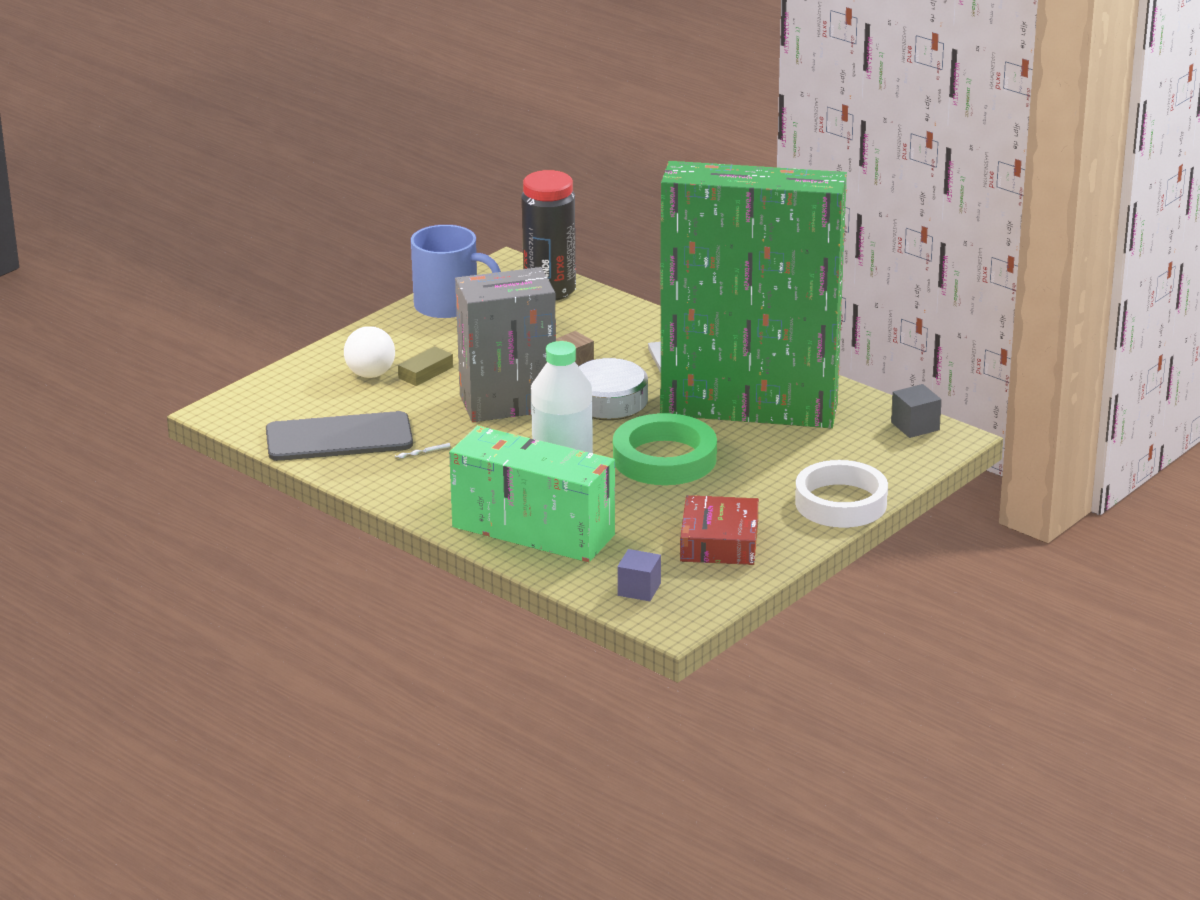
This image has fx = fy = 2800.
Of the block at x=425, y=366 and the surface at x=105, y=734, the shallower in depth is the block at x=425, y=366.
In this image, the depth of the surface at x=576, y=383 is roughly 2.9 m.
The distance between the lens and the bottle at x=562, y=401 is 2.9 m.
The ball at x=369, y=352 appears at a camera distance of 3.1 m.
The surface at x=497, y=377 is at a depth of 3.0 m.
